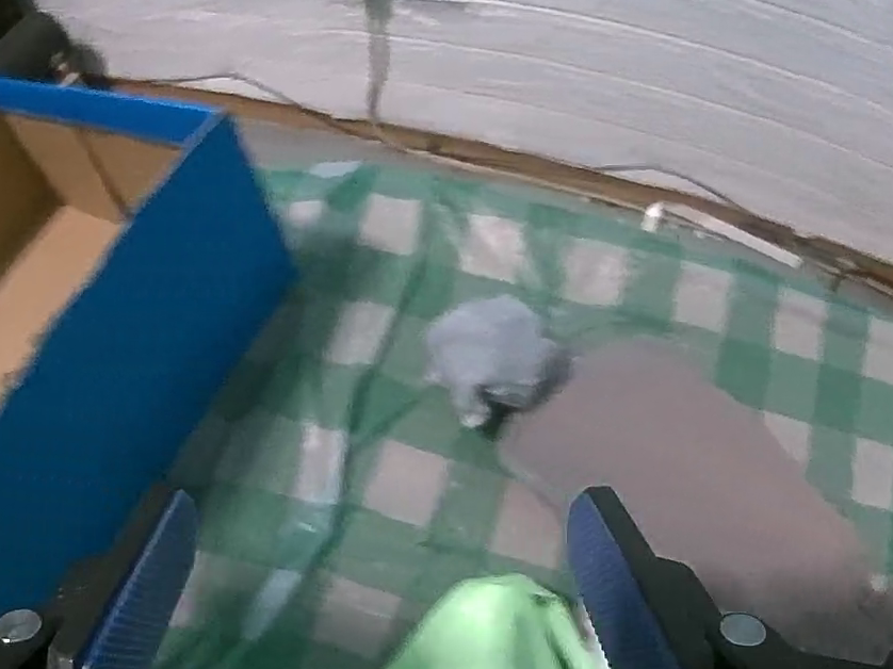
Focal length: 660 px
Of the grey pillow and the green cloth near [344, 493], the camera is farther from the green cloth.
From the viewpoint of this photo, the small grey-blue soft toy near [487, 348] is 11 inches away.
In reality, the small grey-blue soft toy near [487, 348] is 2 inches wide.
